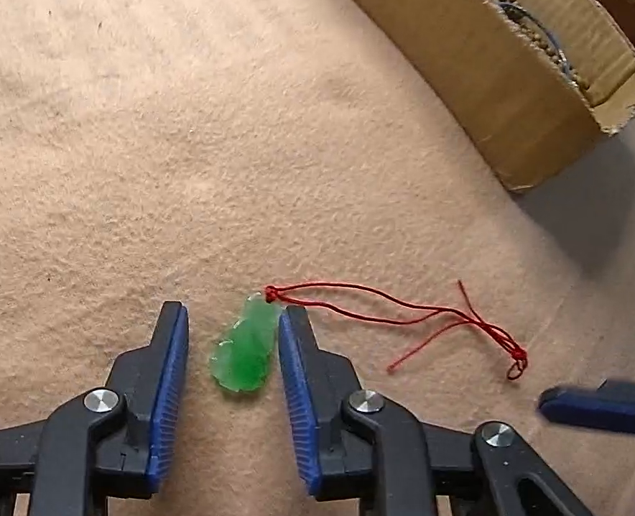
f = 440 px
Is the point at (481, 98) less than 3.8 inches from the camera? No.
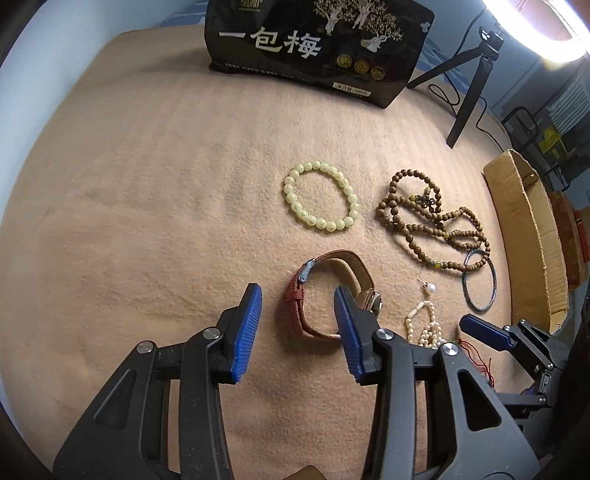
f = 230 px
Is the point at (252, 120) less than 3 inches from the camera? No.
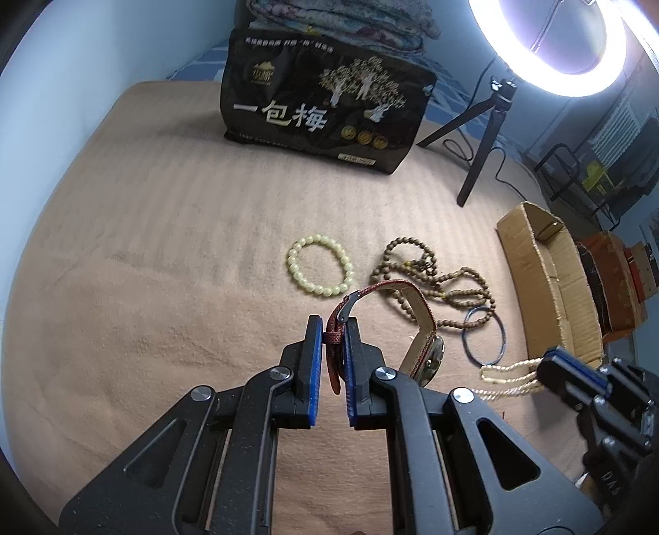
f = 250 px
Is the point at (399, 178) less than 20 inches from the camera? Yes.
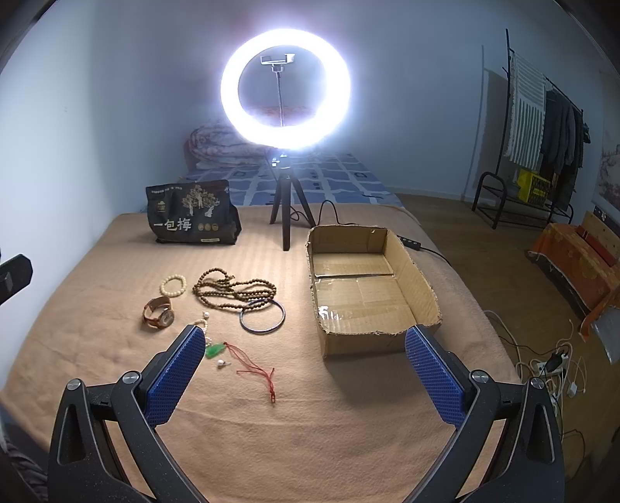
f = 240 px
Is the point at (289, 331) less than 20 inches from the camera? Yes.
